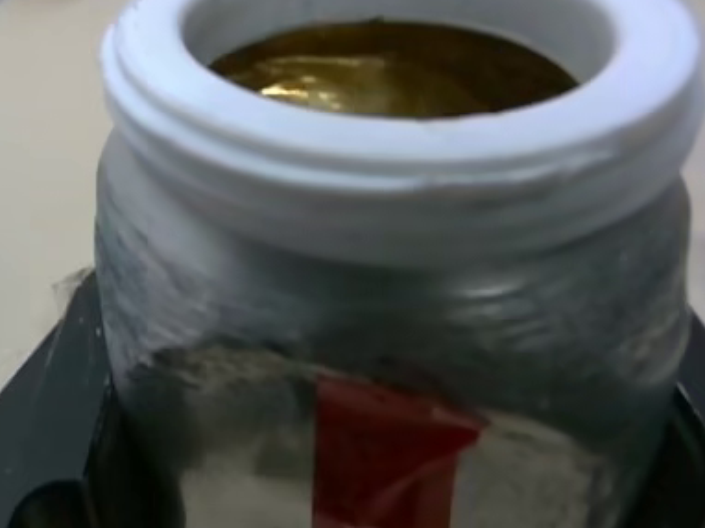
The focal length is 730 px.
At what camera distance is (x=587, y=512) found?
65mm

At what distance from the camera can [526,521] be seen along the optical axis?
6.2 centimetres

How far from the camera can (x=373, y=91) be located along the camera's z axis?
0.068m

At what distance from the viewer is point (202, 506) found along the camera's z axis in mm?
65

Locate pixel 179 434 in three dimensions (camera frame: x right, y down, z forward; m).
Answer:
(-0.014, 0.014, 0.061)

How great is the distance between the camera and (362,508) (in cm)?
5.9

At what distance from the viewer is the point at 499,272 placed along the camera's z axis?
0.175 feet

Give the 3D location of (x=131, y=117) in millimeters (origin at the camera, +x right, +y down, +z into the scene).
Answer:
(-16, -11, 50)

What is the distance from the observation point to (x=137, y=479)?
0.068m

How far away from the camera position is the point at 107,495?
0.061 meters

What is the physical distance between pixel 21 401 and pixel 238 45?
37 mm

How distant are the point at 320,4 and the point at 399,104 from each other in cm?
1.2

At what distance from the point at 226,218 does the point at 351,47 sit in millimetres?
25

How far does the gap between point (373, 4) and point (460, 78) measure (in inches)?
0.42

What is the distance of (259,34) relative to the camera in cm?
6.3

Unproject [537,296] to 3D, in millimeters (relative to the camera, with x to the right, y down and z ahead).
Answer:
(13, 2, 55)
